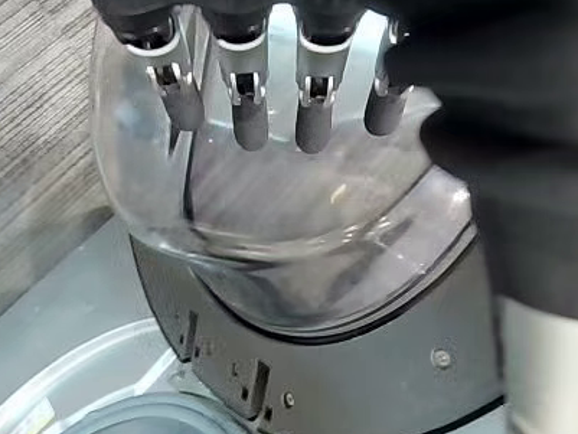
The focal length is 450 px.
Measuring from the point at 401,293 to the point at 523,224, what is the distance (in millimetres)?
179

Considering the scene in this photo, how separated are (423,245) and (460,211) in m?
0.025

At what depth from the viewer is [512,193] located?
6.3 cm

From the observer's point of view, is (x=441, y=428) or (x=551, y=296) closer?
(x=551, y=296)

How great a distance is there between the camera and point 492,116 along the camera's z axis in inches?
2.41

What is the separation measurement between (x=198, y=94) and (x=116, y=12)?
0.064m

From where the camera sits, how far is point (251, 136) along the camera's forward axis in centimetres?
17.6

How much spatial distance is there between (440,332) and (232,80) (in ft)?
0.505

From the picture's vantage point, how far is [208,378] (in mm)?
335

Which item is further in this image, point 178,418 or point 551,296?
point 178,418

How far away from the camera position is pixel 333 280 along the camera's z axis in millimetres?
262

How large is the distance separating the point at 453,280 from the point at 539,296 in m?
0.155

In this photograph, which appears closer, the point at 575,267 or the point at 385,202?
the point at 575,267

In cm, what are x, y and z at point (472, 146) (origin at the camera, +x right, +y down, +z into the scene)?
(2.6, -1.0, 6.6)

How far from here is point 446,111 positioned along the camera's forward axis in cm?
6.9

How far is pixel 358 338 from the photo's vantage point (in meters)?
0.252

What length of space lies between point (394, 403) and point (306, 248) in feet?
0.305

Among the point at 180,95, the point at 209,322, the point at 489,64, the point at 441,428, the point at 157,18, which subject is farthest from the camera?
the point at 209,322

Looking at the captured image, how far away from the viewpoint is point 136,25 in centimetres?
10.7

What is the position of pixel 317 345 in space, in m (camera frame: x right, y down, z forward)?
(0.018, 0.078, 0.271)

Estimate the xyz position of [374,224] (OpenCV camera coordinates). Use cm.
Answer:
(4.5, 0.4, 24.0)

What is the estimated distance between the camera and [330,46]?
0.432 feet

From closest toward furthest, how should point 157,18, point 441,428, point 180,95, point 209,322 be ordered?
point 157,18 → point 180,95 → point 441,428 → point 209,322
